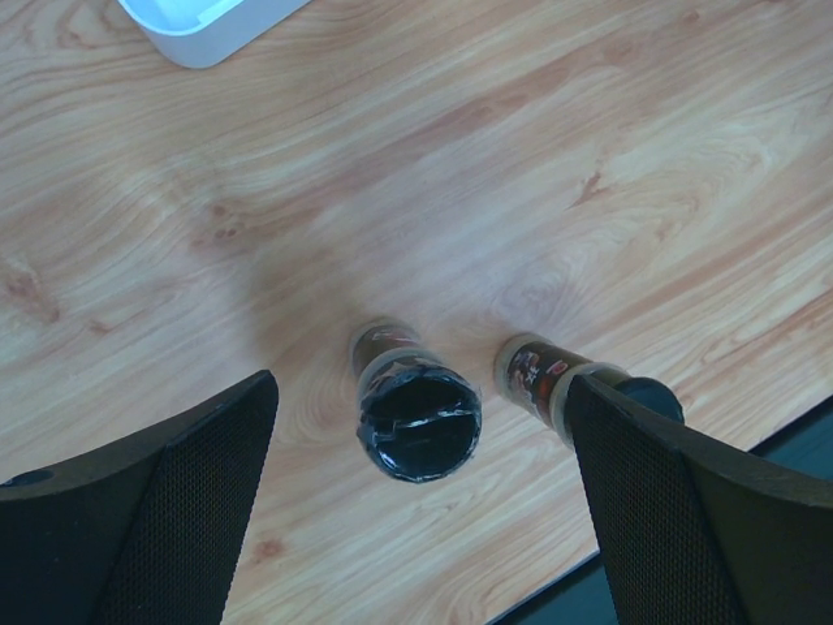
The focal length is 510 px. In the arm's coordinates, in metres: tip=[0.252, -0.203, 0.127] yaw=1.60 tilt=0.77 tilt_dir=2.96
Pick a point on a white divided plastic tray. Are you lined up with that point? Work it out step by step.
White divided plastic tray: pixel (195, 33)
Going straight down, the gripper lands at: (412, 374)
Offset right in the picture ≈ -0.074 m
Offset up in the picture ≈ 0.122 m
Picture right, in the arm's axes = (cos(yaw), sin(yaw)) = (cos(1.60), sin(1.60)) = (-0.029, 1.000)
Picture up, in the arm's axes = (-sin(yaw), cos(yaw)) = (-1.000, -0.029)
Move = offset right × picture right + offset up × picture up = -0.074 × (-0.029, 1.000) + 0.122 × (-1.000, -0.029) = (-0.120, -0.078) m
New position = tip + move = (0.252, -0.203) + (-0.120, -0.078) = (0.132, -0.281) m
Distance to move = √((-0.120)² + (-0.078)²) = 0.143 m
Lined up (within 0.02 m)? 0.143 ≥ 0.02, so no
